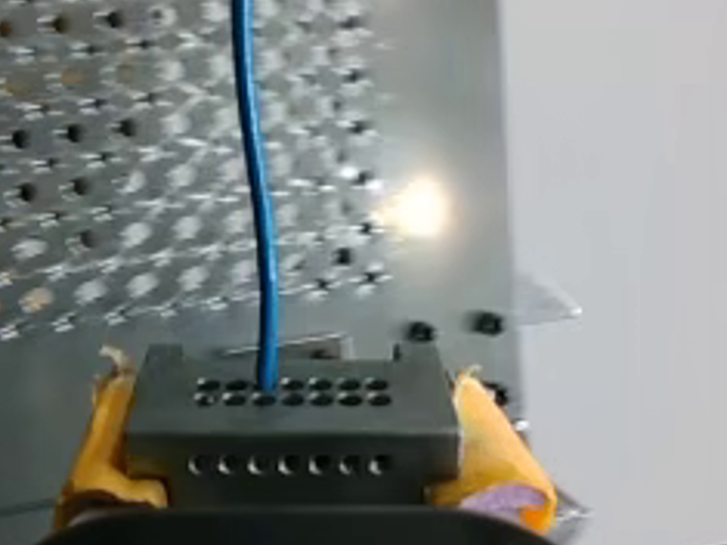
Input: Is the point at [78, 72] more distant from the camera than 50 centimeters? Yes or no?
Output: No
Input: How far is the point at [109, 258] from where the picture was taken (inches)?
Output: About 13.7 inches from the camera.
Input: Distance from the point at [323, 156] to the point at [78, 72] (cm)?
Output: The distance is about 9.8 centimeters.
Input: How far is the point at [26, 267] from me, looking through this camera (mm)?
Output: Approximately 341 millimeters.
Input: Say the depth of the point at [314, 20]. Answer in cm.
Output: Its depth is about 35.9 centimeters.
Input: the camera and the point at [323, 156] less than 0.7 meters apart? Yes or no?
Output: Yes
